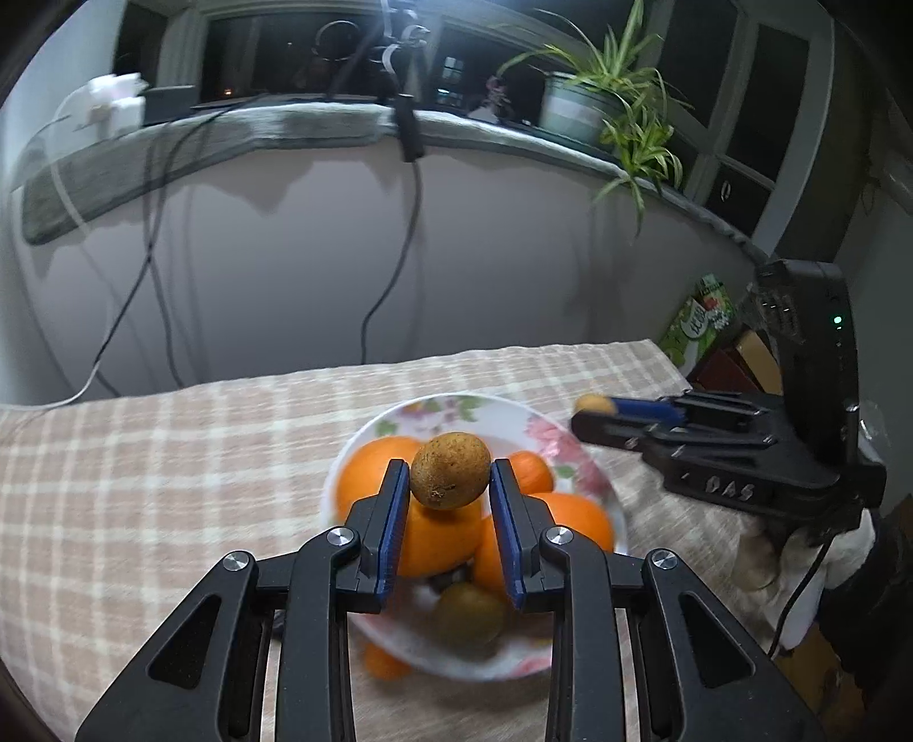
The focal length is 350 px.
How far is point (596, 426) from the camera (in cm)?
17.3
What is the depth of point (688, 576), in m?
0.056
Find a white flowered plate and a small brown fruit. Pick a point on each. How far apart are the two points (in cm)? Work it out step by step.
White flowered plate: at (508, 426), depth ≈ 23.8 cm
Small brown fruit: at (448, 475), depth ≈ 11.2 cm
Gap across the image ≈ 4.1 cm
Depth gap = 23.8 - 11.2 = 12.6 cm
Total distance = √(gap across the image² + depth gap²) = √(4.1² + 12.6²) = 13.3 cm
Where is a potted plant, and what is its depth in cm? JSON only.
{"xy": [638, 134], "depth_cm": 27.2}
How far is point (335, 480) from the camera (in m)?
0.174
